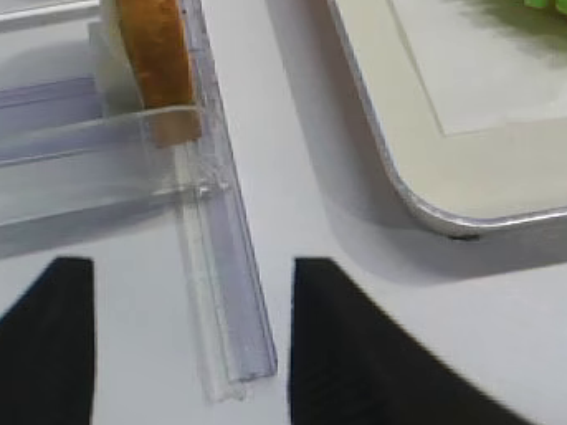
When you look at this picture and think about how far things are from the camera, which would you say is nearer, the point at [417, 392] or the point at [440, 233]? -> The point at [417, 392] is closer to the camera.
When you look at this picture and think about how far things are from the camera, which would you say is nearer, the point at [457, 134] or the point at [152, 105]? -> The point at [152, 105] is closer to the camera.
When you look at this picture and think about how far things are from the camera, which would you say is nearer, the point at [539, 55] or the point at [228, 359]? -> The point at [228, 359] is closer to the camera.
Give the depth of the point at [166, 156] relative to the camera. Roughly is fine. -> The camera is 0.32 meters from the point at [166, 156].
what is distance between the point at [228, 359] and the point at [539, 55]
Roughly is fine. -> Roughly 0.18 meters in a straight line.
